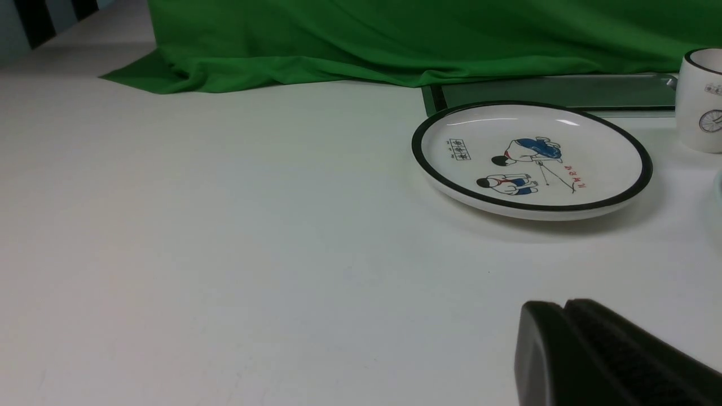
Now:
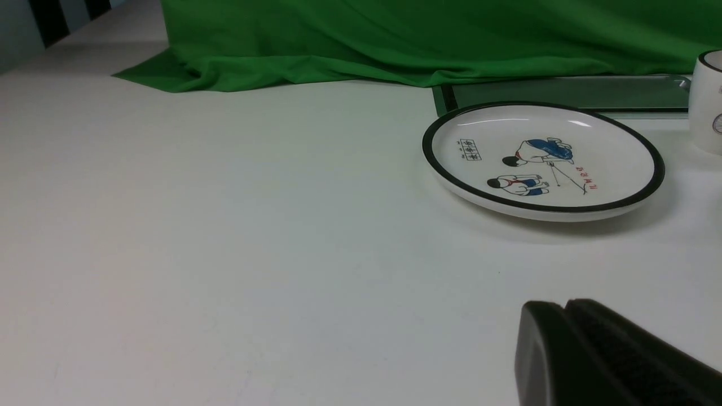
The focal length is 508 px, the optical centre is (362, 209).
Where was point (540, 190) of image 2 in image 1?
[529, 190]
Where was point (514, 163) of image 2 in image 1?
[503, 163]
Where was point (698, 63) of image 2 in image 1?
[684, 61]
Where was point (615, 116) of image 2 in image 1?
[603, 115]
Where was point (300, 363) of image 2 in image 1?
[290, 365]
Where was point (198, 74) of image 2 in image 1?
[186, 75]
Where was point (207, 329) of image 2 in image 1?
[196, 333]
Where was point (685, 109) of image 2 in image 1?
[671, 107]
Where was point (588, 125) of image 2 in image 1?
[576, 124]
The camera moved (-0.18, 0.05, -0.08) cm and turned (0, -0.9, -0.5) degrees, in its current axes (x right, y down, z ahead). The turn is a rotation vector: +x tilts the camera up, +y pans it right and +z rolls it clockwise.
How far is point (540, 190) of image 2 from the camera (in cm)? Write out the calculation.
In image 1: (529, 190)
Lens distortion: small
Without the rotation = (529, 190) rotated by (0, 0.9, 0.5) degrees = (538, 191)
Parallax in x = 538 − 540 = -2 px, too small to triangulate
Depth ≈ 40.0 cm
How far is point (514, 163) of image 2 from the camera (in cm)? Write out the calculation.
In image 1: (503, 163)
Lens distortion: small
Without the rotation = (503, 163) rotated by (0, 0.9, 0.5) degrees = (512, 164)
Parallax in x = 512 − 514 = -2 px, too small to triangulate
Depth ≈ 43.6 cm
